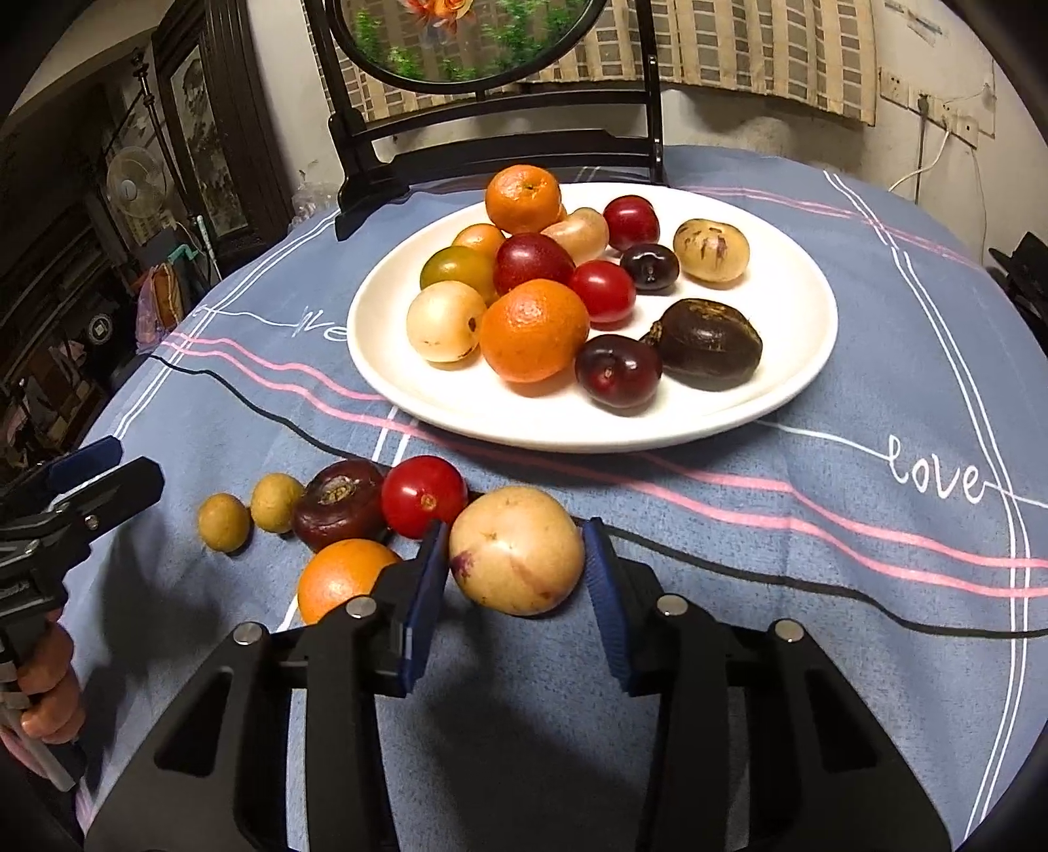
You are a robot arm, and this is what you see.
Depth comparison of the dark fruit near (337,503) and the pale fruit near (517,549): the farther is the dark fruit.
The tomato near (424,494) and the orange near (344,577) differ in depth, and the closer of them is the orange.
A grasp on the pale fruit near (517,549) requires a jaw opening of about 3.9 cm.
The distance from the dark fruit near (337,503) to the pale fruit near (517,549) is 7.2 cm.
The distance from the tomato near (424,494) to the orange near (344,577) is 3.8 cm.
